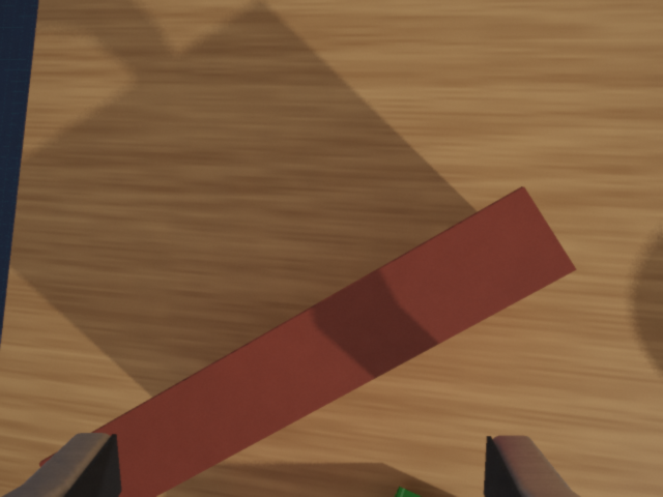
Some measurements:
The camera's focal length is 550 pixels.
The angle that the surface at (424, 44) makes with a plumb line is 90 degrees.
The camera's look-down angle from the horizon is 78 degrees.
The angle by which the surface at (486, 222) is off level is 0 degrees.
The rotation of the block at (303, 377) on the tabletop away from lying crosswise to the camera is 29 degrees.
